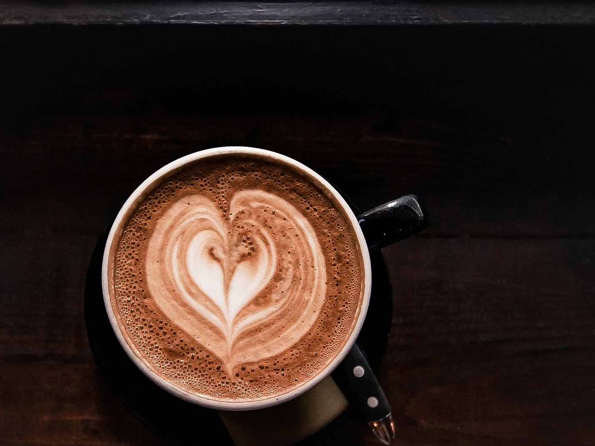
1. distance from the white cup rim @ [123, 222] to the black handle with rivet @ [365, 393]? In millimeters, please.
114 millimeters
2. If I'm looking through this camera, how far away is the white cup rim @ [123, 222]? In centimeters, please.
25.2 centimeters
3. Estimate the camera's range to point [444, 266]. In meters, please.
0.314 meters
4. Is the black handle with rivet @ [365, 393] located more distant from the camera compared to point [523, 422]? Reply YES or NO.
NO
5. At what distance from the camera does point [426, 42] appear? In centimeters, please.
29.5 centimeters
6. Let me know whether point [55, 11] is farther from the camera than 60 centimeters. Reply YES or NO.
NO
